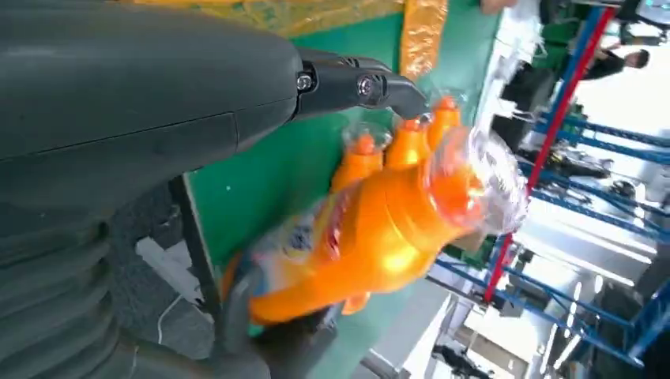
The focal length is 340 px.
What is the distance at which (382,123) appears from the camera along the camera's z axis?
493mm

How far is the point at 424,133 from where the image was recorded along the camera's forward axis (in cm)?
50.7

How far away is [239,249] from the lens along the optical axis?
36.0cm

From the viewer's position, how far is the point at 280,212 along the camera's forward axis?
391 millimetres

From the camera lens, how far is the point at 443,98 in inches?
23.06

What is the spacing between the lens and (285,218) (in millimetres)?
404

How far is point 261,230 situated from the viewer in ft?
1.237
